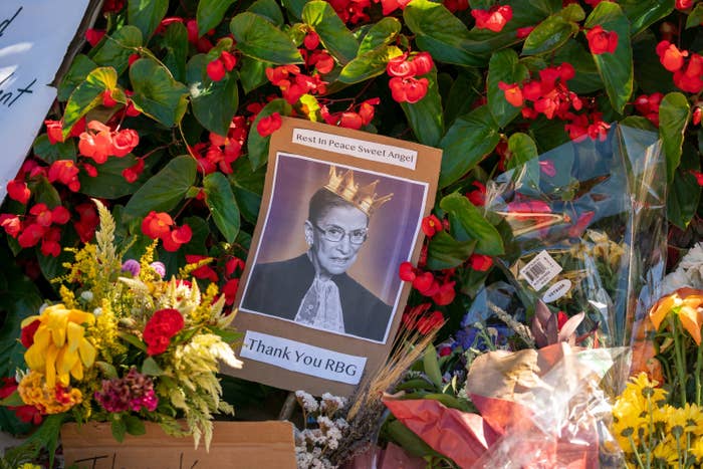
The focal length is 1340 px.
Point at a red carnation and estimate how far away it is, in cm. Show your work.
Location: (162, 329)
Opposite edges: (147, 353), (175, 309)
Size in pixels = sqrt((175 - 147)**2 + (353 - 309)**2) = 52 px
True size ~ 5.6 cm
Depth = focal length * true size / size in pixels = 1340 * 5.6 / 52 = 144.3 cm
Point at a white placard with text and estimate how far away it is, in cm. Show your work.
Location: (302, 358)
Opposite edges: (244, 343), (363, 373)
Size in pixels = sqrt((363 - 244)**2 + (373 - 343)**2) = 123 px
True size ~ 16.3 cm
Depth = focal length * true size / size in pixels = 1340 * 16.3 / 123 = 177.6 cm
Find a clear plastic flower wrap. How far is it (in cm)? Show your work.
Location: (588, 230)
Opposite edges: (586, 140), (616, 391)
Size in pixels = sqrt((616 - 586)**2 + (391 - 140)**2) = 253 px
True size ~ 32.0 cm
Depth = focal length * true size / size in pixels = 1340 * 32.0 / 253 = 169.5 cm
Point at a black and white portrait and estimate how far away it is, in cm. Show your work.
Location: (334, 246)
Opposite edges: (298, 322), (369, 172)
Size in pixels = sqrt((369 - 298)**2 + (322 - 172)**2) = 166 px
True size ~ 22.3 cm
Depth = focal length * true size / size in pixels = 1340 * 22.3 / 166 = 180.0 cm
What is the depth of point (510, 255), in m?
1.726
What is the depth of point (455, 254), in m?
1.739
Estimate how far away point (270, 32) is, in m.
1.721
